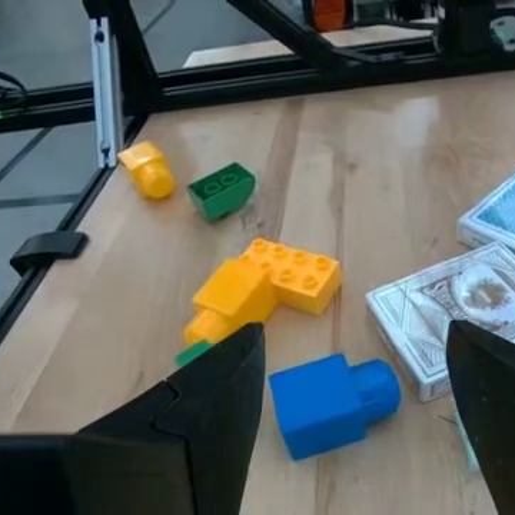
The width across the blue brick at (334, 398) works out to 5.7 cm.
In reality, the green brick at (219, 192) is 5.0 cm wide.
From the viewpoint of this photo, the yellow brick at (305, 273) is 28.3 cm away.
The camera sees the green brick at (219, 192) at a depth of 36.0 cm.
